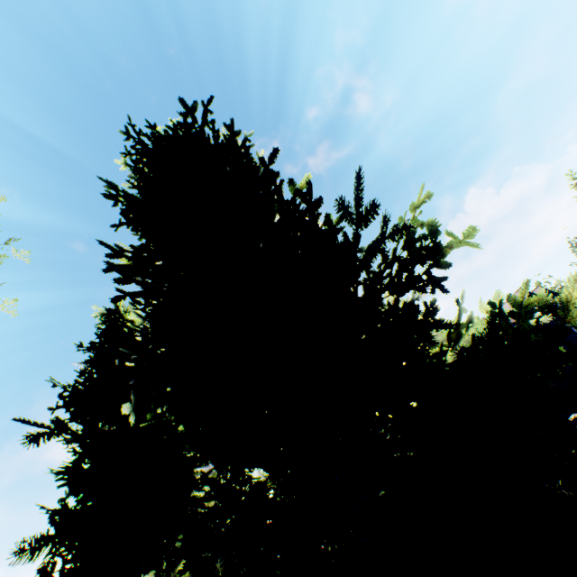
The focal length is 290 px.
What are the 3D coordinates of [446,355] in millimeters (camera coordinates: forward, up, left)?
(3338, -777, -1831)

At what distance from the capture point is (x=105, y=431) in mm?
8438

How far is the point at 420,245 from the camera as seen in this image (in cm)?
266

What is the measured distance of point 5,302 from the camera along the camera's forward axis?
10.3 metres

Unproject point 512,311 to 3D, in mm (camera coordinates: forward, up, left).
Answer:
(3275, -261, -2544)

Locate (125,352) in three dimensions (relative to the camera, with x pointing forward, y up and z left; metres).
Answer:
(2.91, -0.65, 1.64)

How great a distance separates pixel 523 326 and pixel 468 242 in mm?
821

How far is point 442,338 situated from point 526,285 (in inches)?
59.4

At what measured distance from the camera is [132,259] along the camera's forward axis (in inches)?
172

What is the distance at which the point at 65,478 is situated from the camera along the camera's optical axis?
158 centimetres

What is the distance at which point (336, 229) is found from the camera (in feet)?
13.0

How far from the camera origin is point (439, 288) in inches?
99.6

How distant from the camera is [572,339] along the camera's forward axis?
80.4 ft

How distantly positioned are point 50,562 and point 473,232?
11.5ft

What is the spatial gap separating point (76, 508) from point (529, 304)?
3253 mm

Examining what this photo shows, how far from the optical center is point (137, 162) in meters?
5.13
